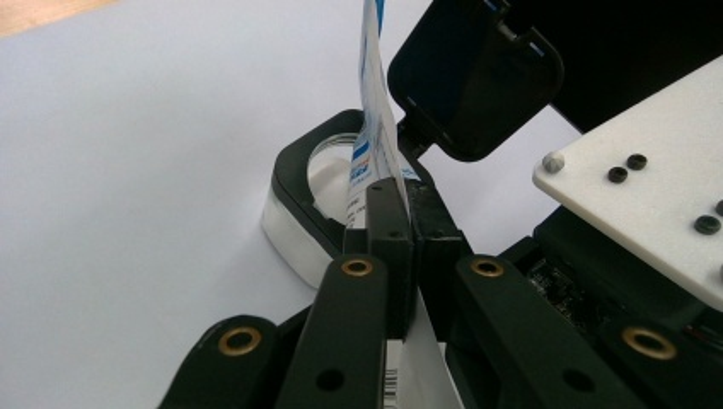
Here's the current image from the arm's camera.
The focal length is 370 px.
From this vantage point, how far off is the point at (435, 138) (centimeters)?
The range from the camera to the point at (435, 138) is 21.2 centimeters.
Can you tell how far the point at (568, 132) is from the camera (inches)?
In camera coordinates, the point at (568, 132) has a depth of 15.9 inches.
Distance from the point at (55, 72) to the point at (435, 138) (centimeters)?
The actual distance between the point at (435, 138) and the point at (55, 72) is close to 25.6 centimeters.
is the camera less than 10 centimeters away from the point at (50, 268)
No
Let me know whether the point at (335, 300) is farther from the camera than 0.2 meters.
No
